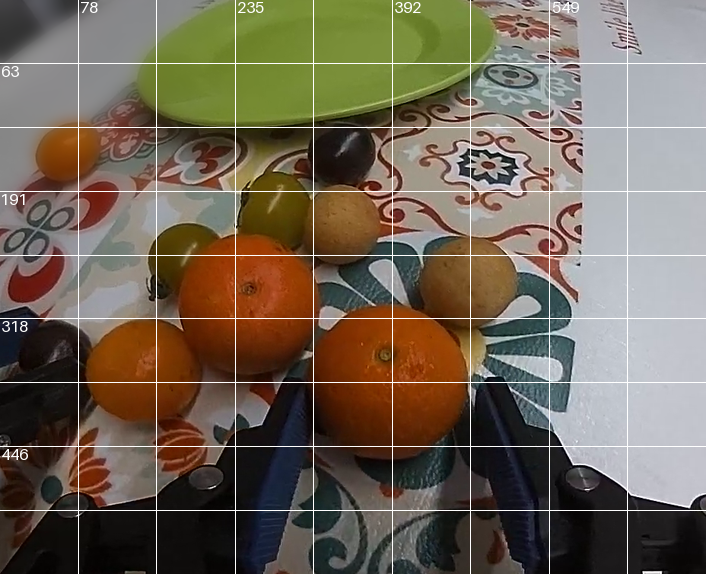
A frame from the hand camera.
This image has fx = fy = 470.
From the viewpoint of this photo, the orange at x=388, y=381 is 4.1 in away.
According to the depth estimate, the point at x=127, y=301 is 6.6 in from the camera.
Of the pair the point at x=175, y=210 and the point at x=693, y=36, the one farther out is the point at x=693, y=36.
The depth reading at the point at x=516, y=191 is 7.2 in.
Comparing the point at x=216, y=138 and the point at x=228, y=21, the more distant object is the point at x=228, y=21.
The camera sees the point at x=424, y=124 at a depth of 8.6 in.
